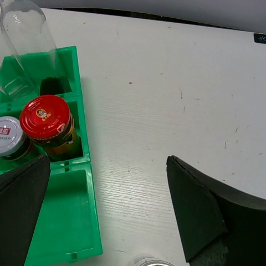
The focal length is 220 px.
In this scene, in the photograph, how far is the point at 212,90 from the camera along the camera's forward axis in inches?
18.75

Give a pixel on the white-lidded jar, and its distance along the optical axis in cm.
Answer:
(3,136), 30.2 cm

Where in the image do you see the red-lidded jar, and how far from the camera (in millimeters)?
[45, 117], 271 millimeters

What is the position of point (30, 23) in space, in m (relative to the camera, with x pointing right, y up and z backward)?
(-0.138, 0.147, -0.282)

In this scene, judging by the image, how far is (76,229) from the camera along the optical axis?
1.108 feet

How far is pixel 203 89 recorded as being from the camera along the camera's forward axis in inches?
18.78

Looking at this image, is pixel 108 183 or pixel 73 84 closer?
pixel 108 183

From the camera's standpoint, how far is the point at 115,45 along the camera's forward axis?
52.9 cm

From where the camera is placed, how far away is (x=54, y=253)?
0.321 m

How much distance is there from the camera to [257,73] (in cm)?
50.2

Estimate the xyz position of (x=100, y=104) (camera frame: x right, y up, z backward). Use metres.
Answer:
(-0.069, 0.058, -0.450)

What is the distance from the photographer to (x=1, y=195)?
8.3 centimetres

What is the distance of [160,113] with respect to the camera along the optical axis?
44.5 cm

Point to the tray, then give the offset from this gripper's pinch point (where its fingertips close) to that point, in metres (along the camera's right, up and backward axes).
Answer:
(84, 217), offset (-0.061, -0.118, -0.198)

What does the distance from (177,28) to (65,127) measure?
437mm

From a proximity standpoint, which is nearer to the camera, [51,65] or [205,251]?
[205,251]

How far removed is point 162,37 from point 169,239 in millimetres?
454

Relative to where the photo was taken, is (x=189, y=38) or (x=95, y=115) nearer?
(x=95, y=115)

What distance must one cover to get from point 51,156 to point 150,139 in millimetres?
185

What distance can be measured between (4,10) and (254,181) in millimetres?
462
